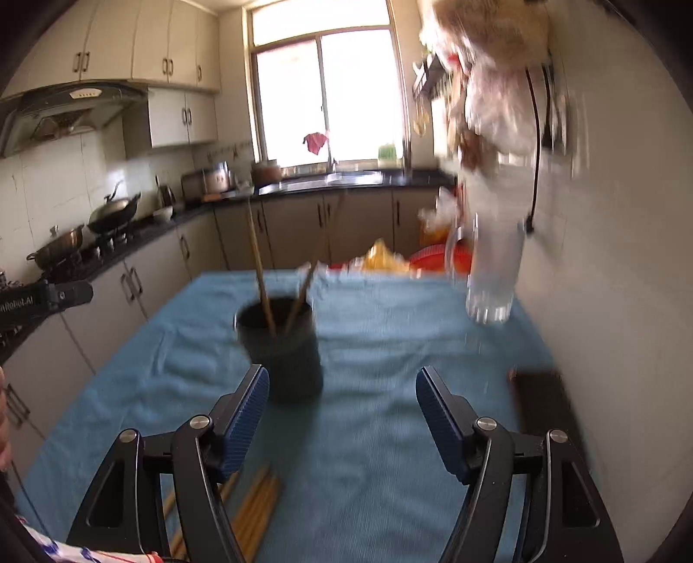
[request] Estimate the distance between the camera and the point at x=474, y=284.
[reply] Looking through the camera, the point at x=474, y=284 is about 0.38 m away.
[request] Range to the point at x=277, y=194?
[reply] As far as I can tell, the point at x=277, y=194 is 1.39 m from the camera.
[request] Checking: how far is the point at x=525, y=207 from my camera right now?
[reply] The point at x=525, y=207 is at a depth of 0.53 m.
[request] Find the depth of the point at x=212, y=217.
[reply] Looking through the camera, the point at x=212, y=217 is about 1.49 m away.
[request] What's the spatial distance between the point at x=427, y=218 and the point at x=204, y=122?
[reply] Going straight from the point at x=427, y=218 to the point at x=204, y=122 covers 1.81 m.
[request] Hey, which is nearer the camera, the point at x=267, y=97 or the point at x=427, y=218?
[reply] Of the point at x=267, y=97 and the point at x=427, y=218, the one in front from the camera's view is the point at x=427, y=218.
[request] Looking at this photo, what's the depth of the point at x=204, y=122?
[reply] The depth of the point at x=204, y=122 is 1.52 m.
[request] Tell me how far it is between the point at x=212, y=217 and the point at x=525, y=207.
[reply] As the crow flies, the point at x=212, y=217 to the point at x=525, y=207 is 1.63 m.
